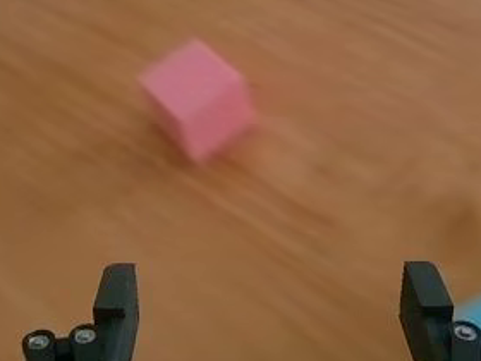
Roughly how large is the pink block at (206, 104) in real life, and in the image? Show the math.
True size ~ 4.4 cm
Opposite edges: (173, 52), (231, 144)
Size in pixels = sqrt((231 - 173)**2 + (144 - 52)**2) = 109 px
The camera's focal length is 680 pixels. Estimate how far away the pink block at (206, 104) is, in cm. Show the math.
Depth = focal length * true size / size in pixels = 680 * 4.4 / 109 = 27.4 cm
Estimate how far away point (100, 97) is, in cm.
30.6
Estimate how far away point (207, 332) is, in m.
0.231
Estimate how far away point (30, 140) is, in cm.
29.6
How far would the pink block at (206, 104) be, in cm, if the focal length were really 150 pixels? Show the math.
Depth = focal length * true size / size in pixels = 150 * 4.4 / 109 = 6.1 cm
